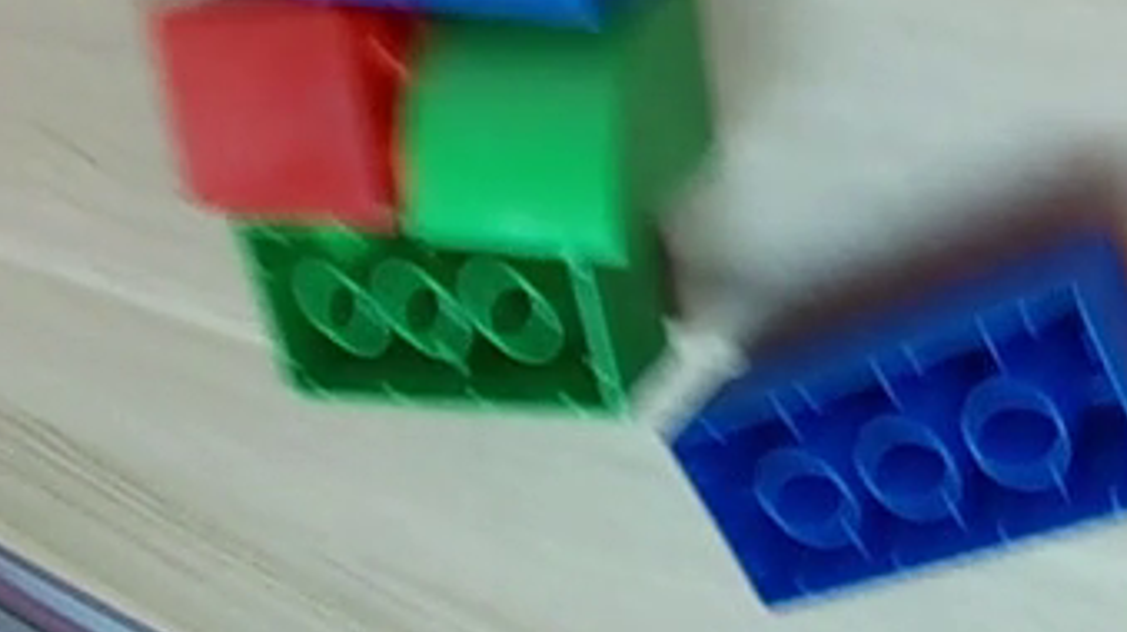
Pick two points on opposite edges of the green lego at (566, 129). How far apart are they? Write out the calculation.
Actual size ≈ 4.1 cm
Edge pixels: (403, 151), (710, 110)
Size in the image = √((710 − 403)² + (151 − 110)²) = 310 px
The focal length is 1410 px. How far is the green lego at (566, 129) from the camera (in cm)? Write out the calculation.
Distance = focal length × actual size ÷ size in the image = 1410 × 4.1 ÷ 310 = 18.6 cm
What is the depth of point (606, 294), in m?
0.189
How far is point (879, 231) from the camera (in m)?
0.190
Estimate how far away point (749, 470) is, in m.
0.189
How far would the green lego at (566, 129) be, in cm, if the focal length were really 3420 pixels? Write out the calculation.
Distance = focal length × actual size ÷ size in the image = 3420 × 4.1 ÷ 310 = 45.2 cm
